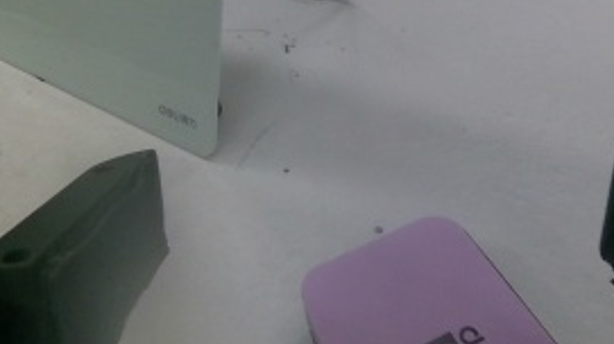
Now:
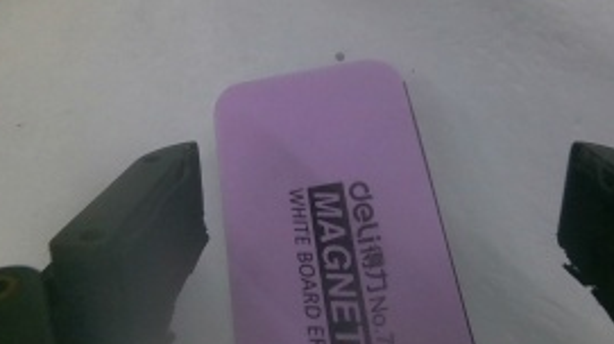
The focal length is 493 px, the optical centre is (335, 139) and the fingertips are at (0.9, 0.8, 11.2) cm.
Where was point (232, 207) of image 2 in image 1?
out of view
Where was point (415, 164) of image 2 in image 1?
[507, 296]
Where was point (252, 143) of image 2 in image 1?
[351, 318]
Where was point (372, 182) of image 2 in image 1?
[477, 324]
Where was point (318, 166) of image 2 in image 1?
[421, 324]
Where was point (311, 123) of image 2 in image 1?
[398, 285]
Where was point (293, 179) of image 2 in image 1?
[403, 343]
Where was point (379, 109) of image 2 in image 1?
[453, 257]
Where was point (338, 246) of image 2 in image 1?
out of view
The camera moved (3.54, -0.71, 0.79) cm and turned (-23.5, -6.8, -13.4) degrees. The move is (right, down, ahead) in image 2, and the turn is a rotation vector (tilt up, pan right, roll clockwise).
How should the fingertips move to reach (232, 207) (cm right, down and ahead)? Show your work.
In image 1: out of view, so can't triangulate
Estimated depth ≈ 11.8 cm
Right of the camera = (x − centre x) × depth / focal length = (232 − 335) × 11.8 / 493 = -2.5 cm
Down from the camera = (y − centre y) × depth / focal length = (207 − 139) × 11.8 / 493 = 1.6 cm
Offset = (right, down, depth) − fingertips = (-2.5, 1.6, 11.8) − (0.9, 0.8, 11.2) = (-3.4, 0.8, 0.6) cm
Between the fingers? maybe
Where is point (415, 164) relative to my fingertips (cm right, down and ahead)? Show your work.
In image 1: (507, 296)
Lens distortion: small
Corrected for the turn = (507, 296) rotated by (23.5, 6.8, 13.4) degrees = (545, 134)
Shift in x = 545 − 415 = 130 px
Pixels from centre = 545 − 335 = 210 px
Depth = (focal length × move right − pixels from centre × move ahead) / shift = (493 × 3.54 − 210 × 0.79) / 130 = (1745.22 − 165.9) / 130 = 1579.32 / 130 = 12.1 cm
Right of the camera = (x − centre x) × depth / focal length = (415 − 335) × 12.1 / 493 = 2.0 cm
Down from the camera = (y − centre y) × depth / focal length = (164 − 139) × 12.1 / 493 = 0.6 cm
Offset = (right, down, depth) − fingertips = (2.0, 0.6, 12.1) − (0.9, 0.8, 11.2) = (1.1, -0.2, 0.9) cm
Between the fingers? maybe
